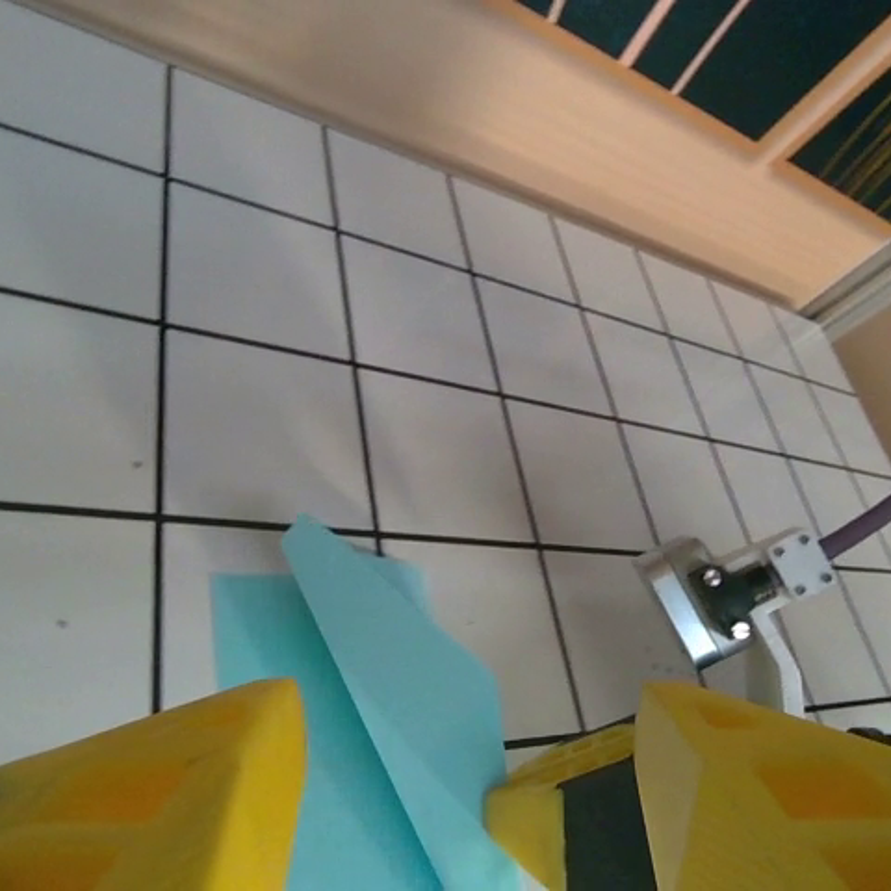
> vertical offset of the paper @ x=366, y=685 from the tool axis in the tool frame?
down by 5.2 in
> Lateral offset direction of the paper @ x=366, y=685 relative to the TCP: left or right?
left
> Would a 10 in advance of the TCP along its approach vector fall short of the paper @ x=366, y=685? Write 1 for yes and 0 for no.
0
